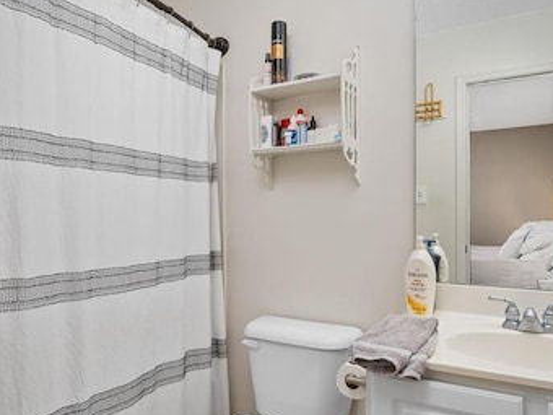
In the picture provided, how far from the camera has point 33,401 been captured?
4.11 ft

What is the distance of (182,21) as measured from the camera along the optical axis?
1.82 m

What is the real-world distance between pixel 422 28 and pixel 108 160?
3.89 feet

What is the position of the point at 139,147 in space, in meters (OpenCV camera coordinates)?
(-0.49, -0.22, 1.62)

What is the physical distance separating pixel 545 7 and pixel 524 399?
1.18 m

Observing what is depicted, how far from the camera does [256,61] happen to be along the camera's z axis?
1.95 m

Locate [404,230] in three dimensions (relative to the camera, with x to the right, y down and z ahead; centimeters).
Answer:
(48, 9, 155)

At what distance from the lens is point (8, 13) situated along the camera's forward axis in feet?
4.10

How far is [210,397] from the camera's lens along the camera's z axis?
1866mm

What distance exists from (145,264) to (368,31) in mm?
1211

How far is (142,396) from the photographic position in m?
1.57

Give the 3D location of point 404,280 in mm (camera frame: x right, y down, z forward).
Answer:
(476, 272, 1546)

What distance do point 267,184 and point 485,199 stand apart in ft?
2.92

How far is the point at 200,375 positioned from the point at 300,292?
0.55m

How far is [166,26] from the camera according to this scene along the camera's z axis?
175 centimetres

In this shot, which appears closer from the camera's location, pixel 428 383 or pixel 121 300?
pixel 428 383

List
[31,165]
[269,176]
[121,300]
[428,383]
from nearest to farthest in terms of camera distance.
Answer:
[428,383], [31,165], [121,300], [269,176]

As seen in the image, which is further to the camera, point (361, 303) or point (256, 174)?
point (256, 174)

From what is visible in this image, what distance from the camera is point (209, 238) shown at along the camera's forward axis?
6.28 feet

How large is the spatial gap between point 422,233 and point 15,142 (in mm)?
1299

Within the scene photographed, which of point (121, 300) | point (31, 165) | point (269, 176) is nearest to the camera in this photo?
point (31, 165)

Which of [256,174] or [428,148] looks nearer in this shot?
[428,148]

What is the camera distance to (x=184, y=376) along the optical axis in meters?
1.76
